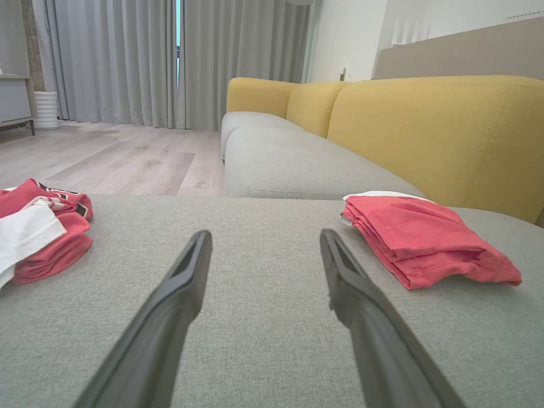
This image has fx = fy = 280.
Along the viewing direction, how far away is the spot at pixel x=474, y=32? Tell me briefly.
The estimated depth of the spot at pixel x=474, y=32 from the camera is 1.132 meters.

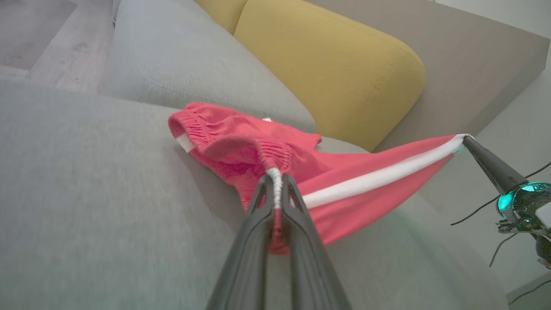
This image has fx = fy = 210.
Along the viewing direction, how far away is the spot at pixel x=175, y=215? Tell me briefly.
The estimated depth of the spot at pixel x=175, y=215 from the camera is 0.154 meters.

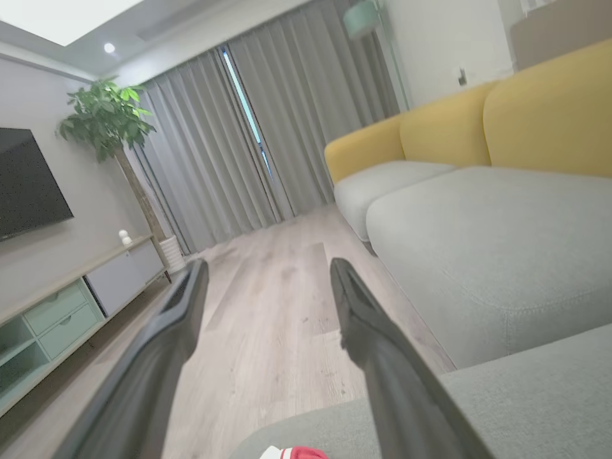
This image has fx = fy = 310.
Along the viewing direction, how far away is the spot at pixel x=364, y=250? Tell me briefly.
The estimated depth of the spot at pixel x=364, y=250 from the camera is 1.996 meters.

